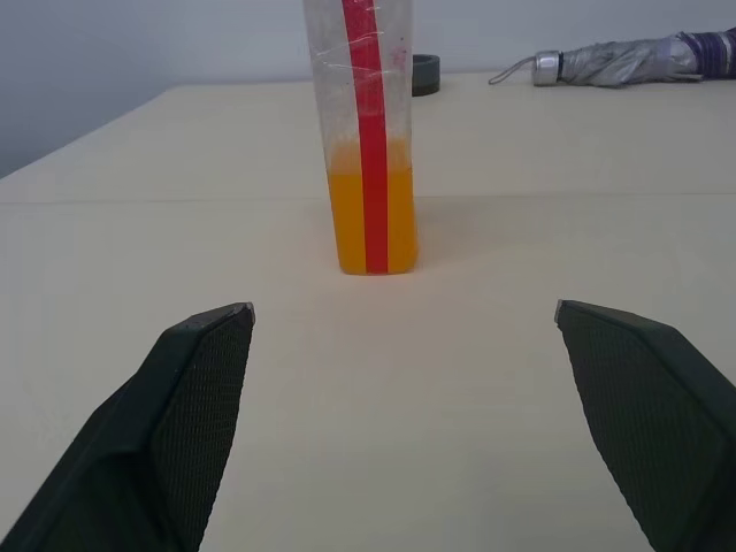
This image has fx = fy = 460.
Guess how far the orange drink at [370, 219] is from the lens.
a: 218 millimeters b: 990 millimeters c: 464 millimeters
a
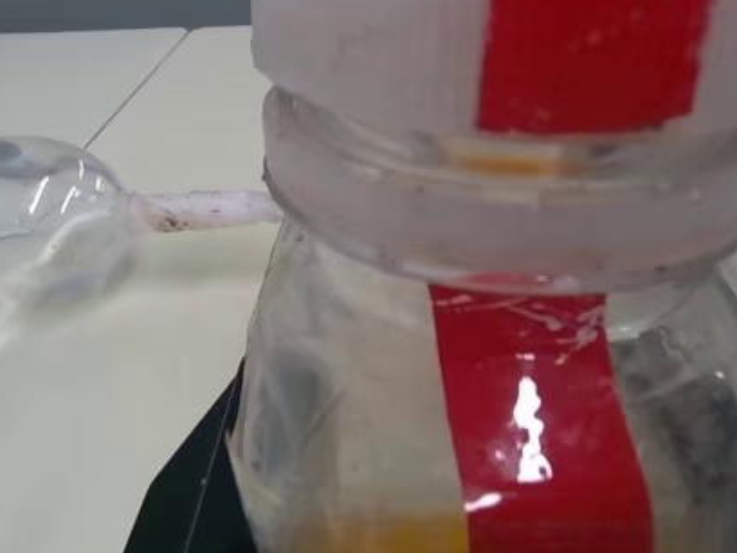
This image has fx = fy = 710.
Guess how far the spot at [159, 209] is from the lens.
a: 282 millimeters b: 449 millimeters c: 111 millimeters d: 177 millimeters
a
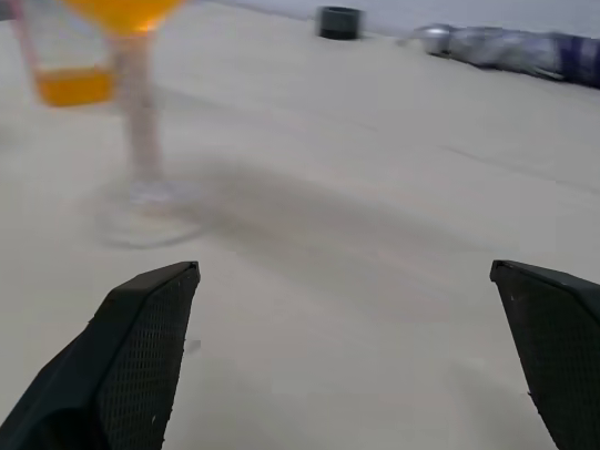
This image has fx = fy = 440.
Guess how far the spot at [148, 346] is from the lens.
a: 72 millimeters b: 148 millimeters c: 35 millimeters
a
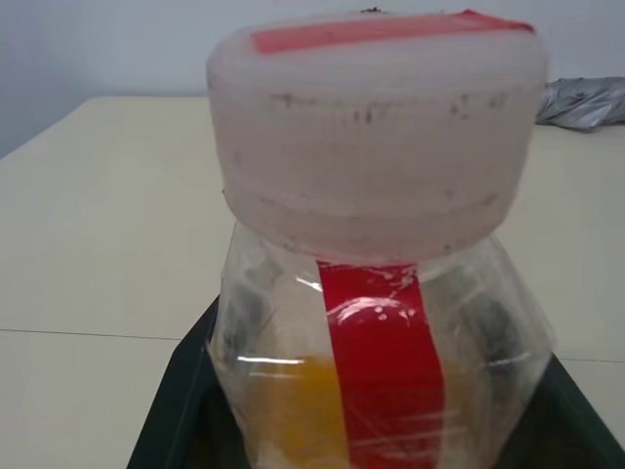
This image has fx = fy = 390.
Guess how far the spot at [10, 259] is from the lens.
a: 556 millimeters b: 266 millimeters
b
